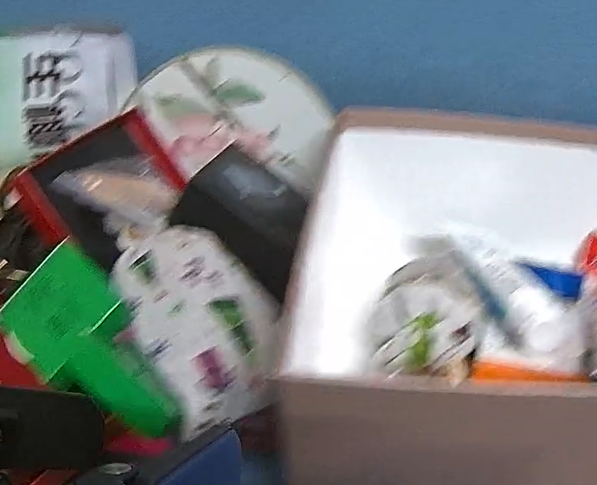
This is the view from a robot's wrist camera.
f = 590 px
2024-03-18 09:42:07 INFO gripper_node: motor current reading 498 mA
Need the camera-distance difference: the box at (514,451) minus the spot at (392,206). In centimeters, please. -24.3cm
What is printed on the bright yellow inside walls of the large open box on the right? The inside walls of that box are white, not yellow, and they look plain.
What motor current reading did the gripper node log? 498 mA
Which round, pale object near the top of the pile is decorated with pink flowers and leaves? A round floral lid or plate
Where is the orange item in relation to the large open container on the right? Inside it
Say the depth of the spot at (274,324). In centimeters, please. 34.4cm
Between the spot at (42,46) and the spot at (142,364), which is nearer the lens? the spot at (142,364)
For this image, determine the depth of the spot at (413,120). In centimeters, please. 41.9cm
